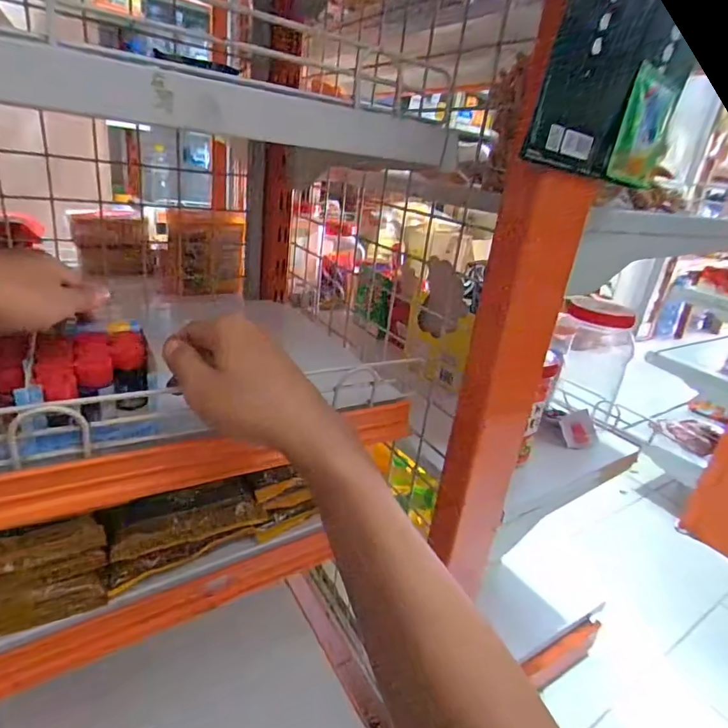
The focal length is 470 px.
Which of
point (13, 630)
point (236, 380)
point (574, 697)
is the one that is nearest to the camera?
point (236, 380)

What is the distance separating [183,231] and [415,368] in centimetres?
48.6

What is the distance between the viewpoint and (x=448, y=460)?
18.66 inches

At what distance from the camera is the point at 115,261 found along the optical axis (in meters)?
0.90

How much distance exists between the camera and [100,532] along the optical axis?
0.40 m

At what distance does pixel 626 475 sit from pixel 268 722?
4.027ft

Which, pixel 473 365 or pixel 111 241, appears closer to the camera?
pixel 473 365

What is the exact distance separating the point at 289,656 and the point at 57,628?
41.8 centimetres

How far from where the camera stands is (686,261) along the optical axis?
2.36 metres

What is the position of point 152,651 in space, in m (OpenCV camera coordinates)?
(-0.334, 0.452, 0.736)

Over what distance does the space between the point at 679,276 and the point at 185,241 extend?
2.46 m

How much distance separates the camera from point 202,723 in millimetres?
710

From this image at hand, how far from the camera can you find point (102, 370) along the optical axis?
1.152 ft

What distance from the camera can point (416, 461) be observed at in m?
0.58

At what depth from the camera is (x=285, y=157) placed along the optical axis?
658mm

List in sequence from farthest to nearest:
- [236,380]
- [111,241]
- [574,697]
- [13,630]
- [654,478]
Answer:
[654,478] > [111,241] > [574,697] > [13,630] > [236,380]

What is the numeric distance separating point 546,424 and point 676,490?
0.91 metres

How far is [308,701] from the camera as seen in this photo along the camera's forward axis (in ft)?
2.29

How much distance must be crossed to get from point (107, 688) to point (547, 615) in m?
0.75

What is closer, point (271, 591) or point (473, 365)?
point (473, 365)

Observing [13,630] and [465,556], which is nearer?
[13,630]

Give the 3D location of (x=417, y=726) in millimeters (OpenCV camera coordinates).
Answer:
(30, 202, 261)

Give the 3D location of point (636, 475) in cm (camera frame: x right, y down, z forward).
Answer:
(83.8, 34.2, 143.8)
